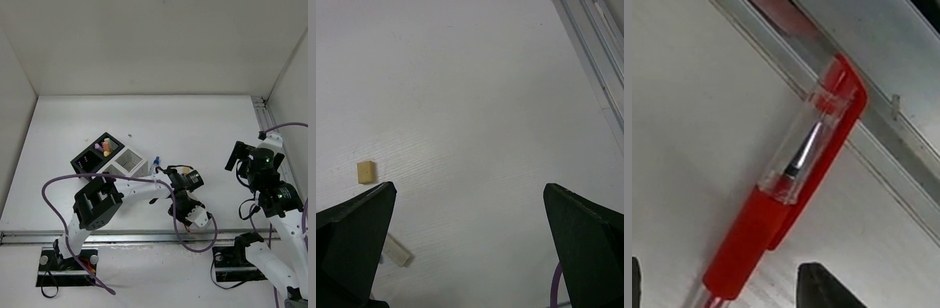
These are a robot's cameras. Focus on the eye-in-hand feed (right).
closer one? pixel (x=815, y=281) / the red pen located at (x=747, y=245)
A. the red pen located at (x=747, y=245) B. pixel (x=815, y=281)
B
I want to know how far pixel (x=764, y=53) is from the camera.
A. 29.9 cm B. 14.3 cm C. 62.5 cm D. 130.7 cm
B
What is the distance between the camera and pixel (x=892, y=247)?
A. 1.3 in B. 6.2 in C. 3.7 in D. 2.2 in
B
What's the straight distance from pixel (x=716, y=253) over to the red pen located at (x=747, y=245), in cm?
1.2 cm
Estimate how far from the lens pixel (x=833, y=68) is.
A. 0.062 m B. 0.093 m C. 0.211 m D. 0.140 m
D
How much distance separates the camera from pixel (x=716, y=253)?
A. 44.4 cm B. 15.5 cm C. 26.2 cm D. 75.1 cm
B
